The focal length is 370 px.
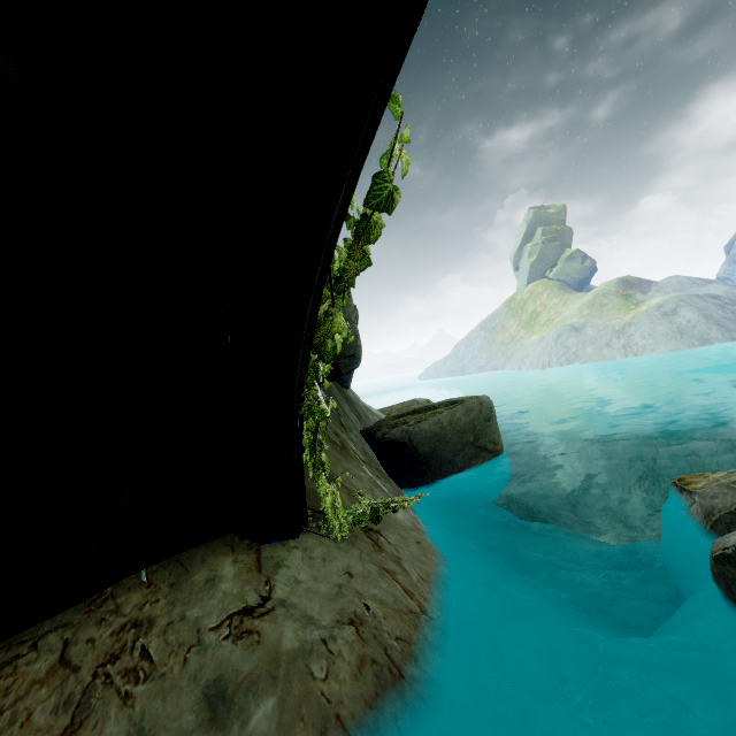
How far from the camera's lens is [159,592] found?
3514mm

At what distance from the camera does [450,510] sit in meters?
9.23

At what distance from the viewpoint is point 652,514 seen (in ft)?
65.1

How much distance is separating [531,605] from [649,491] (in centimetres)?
2124

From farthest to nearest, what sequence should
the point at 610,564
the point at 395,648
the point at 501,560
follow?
the point at 610,564 → the point at 501,560 → the point at 395,648

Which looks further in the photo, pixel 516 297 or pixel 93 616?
pixel 516 297

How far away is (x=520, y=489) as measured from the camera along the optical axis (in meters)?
25.0

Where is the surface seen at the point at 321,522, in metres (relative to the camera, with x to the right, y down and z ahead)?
(-0.56, 1.86, 4.42)

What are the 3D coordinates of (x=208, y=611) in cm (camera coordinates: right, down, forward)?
(-143, 218, 330)

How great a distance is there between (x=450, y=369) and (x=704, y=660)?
59.0 meters

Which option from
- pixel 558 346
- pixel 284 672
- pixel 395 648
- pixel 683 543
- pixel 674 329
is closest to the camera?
pixel 284 672

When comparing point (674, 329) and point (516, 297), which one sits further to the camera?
point (516, 297)

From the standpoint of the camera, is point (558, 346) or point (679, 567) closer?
point (679, 567)

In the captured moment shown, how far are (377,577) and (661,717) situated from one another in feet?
8.08

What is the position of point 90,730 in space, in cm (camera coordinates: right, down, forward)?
(-203, 266, 269)

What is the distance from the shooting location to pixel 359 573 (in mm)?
3889

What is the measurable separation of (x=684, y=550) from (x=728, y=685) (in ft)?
7.88

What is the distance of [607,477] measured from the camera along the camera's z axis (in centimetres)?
2247

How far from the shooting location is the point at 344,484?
5.50m

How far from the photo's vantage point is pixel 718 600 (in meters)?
3.86

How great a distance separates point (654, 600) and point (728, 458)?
19857 millimetres

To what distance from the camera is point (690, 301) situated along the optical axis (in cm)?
3109

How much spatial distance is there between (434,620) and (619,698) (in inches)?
62.0
